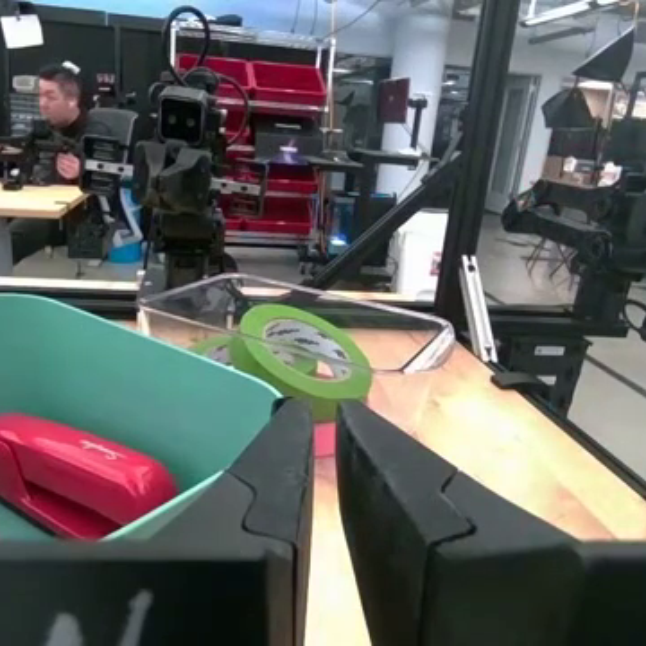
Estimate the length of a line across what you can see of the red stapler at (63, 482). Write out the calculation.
Actual span ≈ 6.2 cm
Edge pixels: (46, 528), (83, 431)
Span in the image = √((83 - 46)² + (528 - 431)²) = 104 px
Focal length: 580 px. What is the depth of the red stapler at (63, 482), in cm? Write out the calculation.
Distance = focal length · actual span / span in the image = 580 · 6.2 / 104 = 34.6 cm
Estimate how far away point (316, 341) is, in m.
0.525
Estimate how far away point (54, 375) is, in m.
0.413
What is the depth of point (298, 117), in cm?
431.7
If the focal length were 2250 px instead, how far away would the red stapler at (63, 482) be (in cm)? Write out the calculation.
Distance = focal length · actual span / span in the image = 2250 · 6.2 / 104 = 134.1 cm
